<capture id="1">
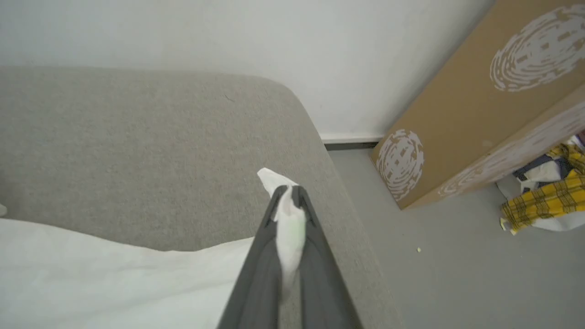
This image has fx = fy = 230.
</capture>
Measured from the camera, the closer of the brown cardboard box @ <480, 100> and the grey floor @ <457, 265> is the brown cardboard box.
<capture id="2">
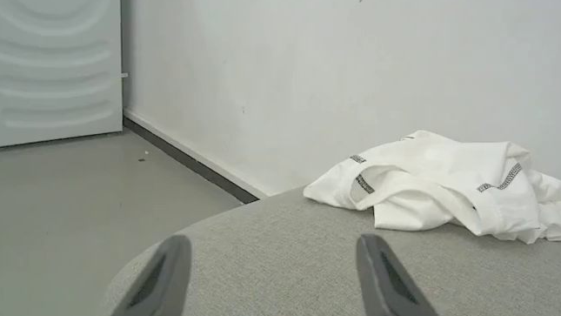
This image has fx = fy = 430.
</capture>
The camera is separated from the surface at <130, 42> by 1576 mm.
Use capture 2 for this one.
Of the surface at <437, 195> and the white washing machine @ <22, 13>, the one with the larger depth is the white washing machine @ <22, 13>.
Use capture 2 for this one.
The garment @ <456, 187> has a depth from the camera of 421 mm.
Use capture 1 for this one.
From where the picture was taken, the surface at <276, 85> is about 429 mm away.
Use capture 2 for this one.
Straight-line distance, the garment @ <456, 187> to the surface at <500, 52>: 376 mm.
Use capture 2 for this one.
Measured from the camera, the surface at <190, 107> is 1378 mm away.
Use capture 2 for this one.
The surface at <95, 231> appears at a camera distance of 1034 mm.
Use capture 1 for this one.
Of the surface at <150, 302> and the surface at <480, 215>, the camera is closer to the surface at <150, 302>.
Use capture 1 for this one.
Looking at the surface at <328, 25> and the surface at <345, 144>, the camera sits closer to the surface at <328, 25>.
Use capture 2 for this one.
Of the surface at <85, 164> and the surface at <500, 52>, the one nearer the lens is the surface at <500, 52>.
